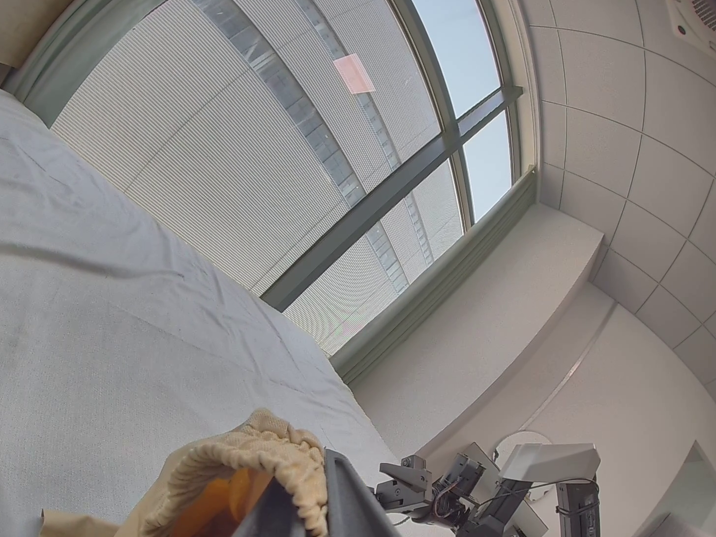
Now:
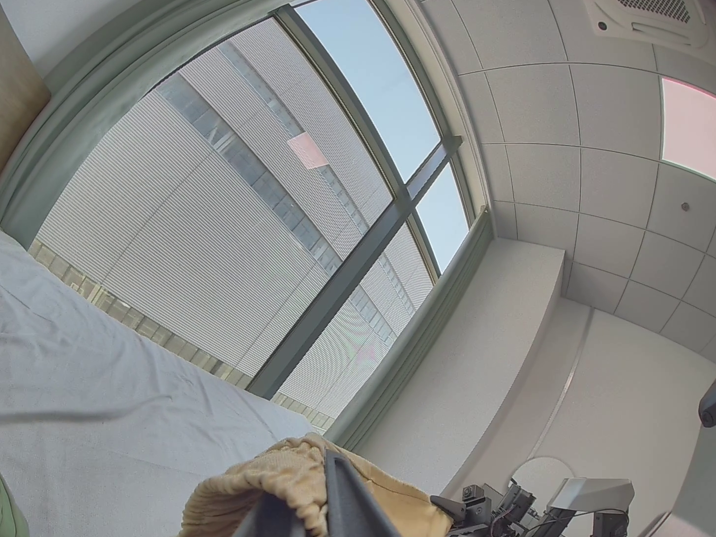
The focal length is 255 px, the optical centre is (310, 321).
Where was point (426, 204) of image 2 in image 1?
[473, 145]
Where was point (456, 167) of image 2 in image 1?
[511, 117]
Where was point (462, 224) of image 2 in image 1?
[507, 177]
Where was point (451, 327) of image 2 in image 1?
[473, 280]
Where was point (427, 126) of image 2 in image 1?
[489, 67]
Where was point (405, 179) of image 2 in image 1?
[458, 115]
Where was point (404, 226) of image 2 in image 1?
[446, 163]
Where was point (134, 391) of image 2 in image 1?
[146, 261]
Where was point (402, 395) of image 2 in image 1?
[411, 336]
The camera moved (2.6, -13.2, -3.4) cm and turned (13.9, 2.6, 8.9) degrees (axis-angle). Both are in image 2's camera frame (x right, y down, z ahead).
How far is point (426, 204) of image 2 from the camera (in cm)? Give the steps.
Same point in image 1: (473, 145)
Lens distortion: too large to triangulate
Depth ≈ 184.8 cm
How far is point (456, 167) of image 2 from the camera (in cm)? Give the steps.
Same point in image 1: (511, 117)
Lens distortion: too large to triangulate
Depth ≈ 191.4 cm
